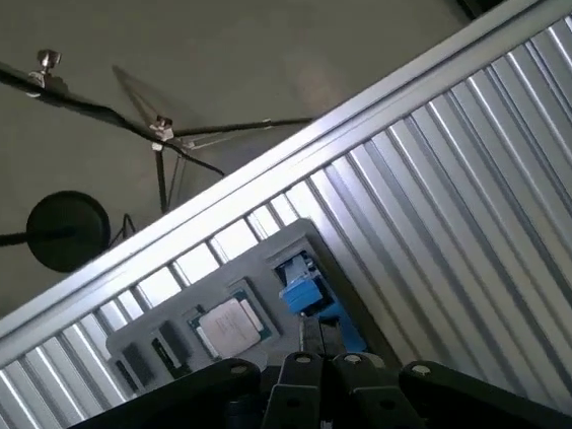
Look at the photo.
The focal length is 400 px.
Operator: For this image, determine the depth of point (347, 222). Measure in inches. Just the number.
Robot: 13.5
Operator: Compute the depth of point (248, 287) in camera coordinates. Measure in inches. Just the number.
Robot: 13.0
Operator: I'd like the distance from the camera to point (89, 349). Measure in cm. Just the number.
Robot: 35.0
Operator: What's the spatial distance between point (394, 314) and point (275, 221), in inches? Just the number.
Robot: 5.1
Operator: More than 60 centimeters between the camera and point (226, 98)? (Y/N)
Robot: Y
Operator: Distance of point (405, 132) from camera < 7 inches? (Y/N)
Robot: N
